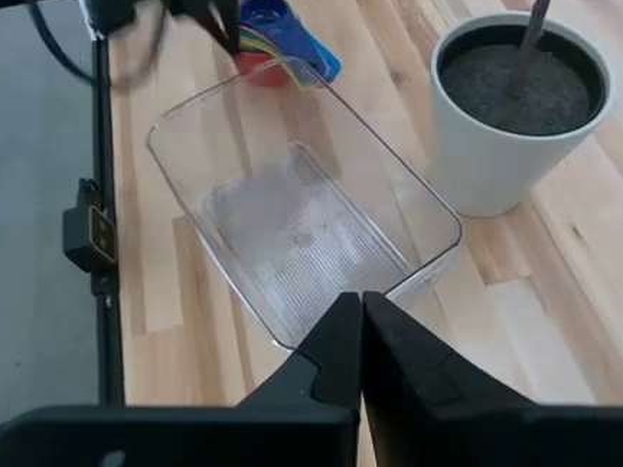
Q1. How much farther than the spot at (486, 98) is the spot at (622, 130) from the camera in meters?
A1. 0.122 metres.

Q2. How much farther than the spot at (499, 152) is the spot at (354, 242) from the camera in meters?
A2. 0.101 metres.

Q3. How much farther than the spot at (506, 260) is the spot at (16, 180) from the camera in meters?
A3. 1.146 metres.

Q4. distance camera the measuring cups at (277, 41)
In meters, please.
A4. 0.482 metres.

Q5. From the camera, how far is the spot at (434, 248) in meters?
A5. 0.429 metres.

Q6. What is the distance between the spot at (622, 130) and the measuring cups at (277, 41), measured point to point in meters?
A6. 0.370 metres.

